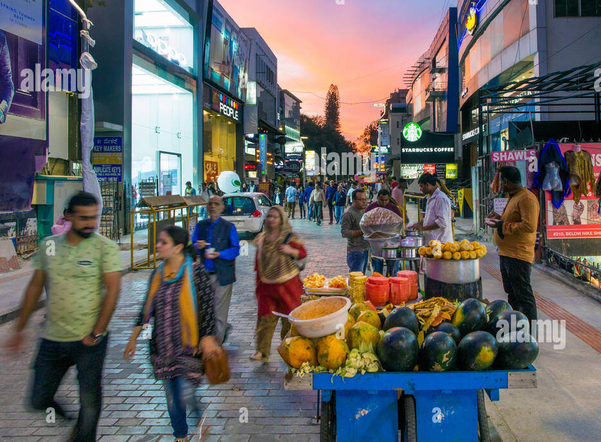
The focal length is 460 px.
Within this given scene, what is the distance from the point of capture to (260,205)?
17649 millimetres

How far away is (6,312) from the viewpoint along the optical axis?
7.94m

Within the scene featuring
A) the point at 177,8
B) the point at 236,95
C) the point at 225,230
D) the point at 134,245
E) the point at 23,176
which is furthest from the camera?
the point at 236,95

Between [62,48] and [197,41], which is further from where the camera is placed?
[197,41]

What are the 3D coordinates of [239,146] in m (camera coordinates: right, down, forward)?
(-4.83, -6.07, 37.67)

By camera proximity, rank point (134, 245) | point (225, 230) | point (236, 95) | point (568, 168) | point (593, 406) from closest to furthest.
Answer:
point (593, 406), point (225, 230), point (568, 168), point (134, 245), point (236, 95)

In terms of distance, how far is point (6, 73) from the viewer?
39.0 feet

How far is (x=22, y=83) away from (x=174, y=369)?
1194cm

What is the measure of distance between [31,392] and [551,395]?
4.29m

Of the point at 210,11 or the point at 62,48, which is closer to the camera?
the point at 62,48

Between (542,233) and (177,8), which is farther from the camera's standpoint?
(177,8)

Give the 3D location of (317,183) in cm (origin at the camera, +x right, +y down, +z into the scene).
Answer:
(116, -245, 2999)

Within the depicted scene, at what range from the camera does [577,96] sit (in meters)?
10.7

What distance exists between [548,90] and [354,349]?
33.8ft

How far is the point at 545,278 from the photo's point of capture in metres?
9.25

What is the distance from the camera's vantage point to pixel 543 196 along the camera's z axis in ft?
32.9

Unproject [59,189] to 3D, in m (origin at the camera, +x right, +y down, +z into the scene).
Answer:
(-6.93, -0.94, 14.07)

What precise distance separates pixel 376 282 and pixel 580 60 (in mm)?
18442

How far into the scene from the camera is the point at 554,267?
9.90 metres

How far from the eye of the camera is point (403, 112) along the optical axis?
68.6 meters

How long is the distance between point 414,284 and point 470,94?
25743 mm

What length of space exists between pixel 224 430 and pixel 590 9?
21.3m

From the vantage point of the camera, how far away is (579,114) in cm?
1858
